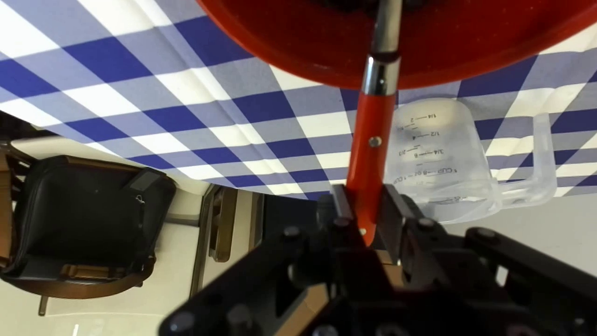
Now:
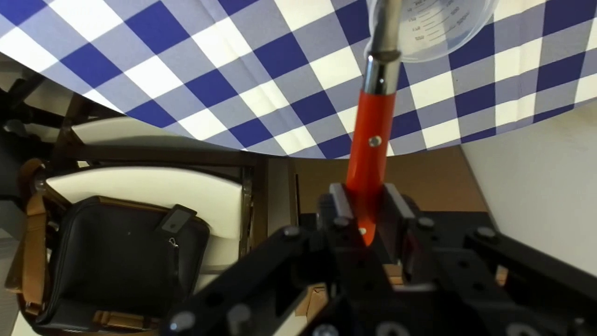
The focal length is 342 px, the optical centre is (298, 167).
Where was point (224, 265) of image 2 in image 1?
[187, 215]
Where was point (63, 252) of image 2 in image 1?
[30, 212]
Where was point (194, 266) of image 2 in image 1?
[158, 219]
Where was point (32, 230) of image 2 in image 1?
out of view
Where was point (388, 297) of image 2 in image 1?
on the gripper
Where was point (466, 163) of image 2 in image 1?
hidden
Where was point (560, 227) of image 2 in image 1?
hidden
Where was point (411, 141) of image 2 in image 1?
hidden
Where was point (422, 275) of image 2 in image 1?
on the gripper
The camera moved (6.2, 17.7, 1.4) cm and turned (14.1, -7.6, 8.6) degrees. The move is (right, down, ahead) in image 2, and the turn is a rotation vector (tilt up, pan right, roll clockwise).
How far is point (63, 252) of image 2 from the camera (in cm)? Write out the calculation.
In image 1: (30, 212)
Lens distortion: small
Without the rotation = (30, 212) rotated by (-14.1, 7.6, -8.6) degrees = (95, 331)
Shift in y = 331 - 252 = 79 px
Pixels from centre = 331 - 167 = 164 px
Depth = (focal length * move down - pixels from centre * move ahead) / shift = (342 * 17.7 - 164 * 1.4) / 79 = (6053.4 - 229.6) / 79 = 5823.8 / 79 = 73.7 cm
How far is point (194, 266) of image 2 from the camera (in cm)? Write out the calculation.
In image 1: (158, 219)
Lens distortion: small
Without the rotation = (158, 219) rotated by (-14.1, 7.6, -8.6) degrees = (216, 324)
Shift in y = 324 - 266 = 58 px
Pixels from centre = 324 - 167 = 157 px
Depth = (focal length * move down - pixels from centre * move ahead) / shift = (342 * 17.7 - 157 * 1.4) / 58 = (6053.4 - 219.8) / 58 = 5833.6 / 58 = 100.6 cm
